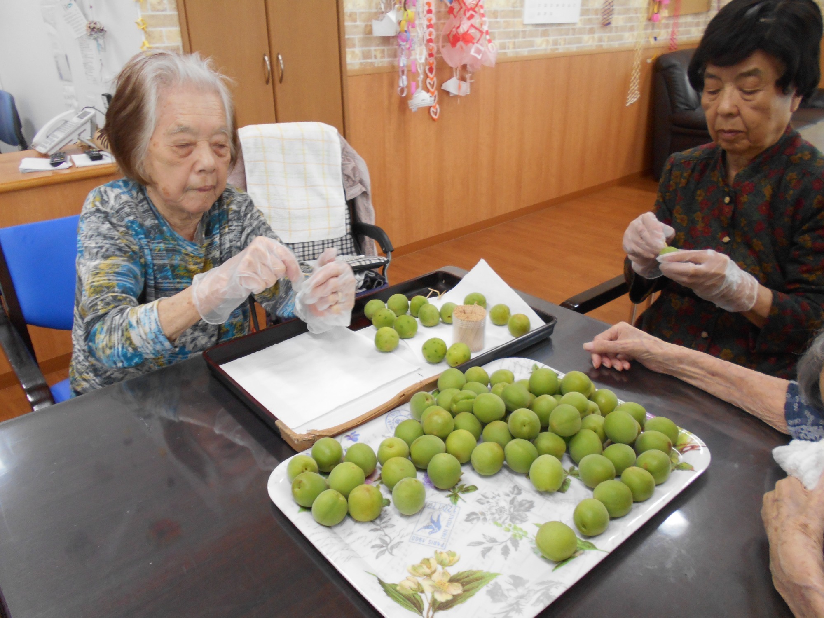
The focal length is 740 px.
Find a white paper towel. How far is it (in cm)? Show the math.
Pixel: (315, 373)
Edges: (236, 381), (413, 365)
Apparent size = √((413 − 236)² + (381 − 365)²) = 178 px
Physical size ≈ 25.9 cm
Distance from the camera = focal length × physical size ÷ apparent size = 740 × 25.9 ÷ 178 = 107.7 cm
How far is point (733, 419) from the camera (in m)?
0.974
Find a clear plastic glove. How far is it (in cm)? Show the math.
Pixel: (242, 278)
Edges: (194, 306), (289, 250)
Apparent size = √((289 − 194)² + (306 − 250)²) = 110 px
Physical size ≈ 16.3 cm
Distance from the camera = focal length × physical size ÷ apparent size = 740 × 16.3 ÷ 110 = 109.7 cm
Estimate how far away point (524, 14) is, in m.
3.161
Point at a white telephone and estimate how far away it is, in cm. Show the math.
Pixel: (65, 131)
Edges: (32, 146), (94, 116)
Apparent size = √((94 − 32)² + (146 − 116)²) = 69 px
Physical size ≈ 20.7 cm
Distance from the camera = focal length × physical size ÷ apparent size = 740 × 20.7 ÷ 69 = 222.0 cm
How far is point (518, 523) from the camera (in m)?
0.820
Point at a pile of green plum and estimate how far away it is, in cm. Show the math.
Pixel: (495, 442)
Edges: (287, 469), (676, 436)
Apparent size = √((676 − 287)² + (469 − 436)²) = 390 px
Physical size ≈ 46.3 cm
Distance from the camera = focal length × physical size ÷ apparent size = 740 × 46.3 ÷ 390 = 87.9 cm
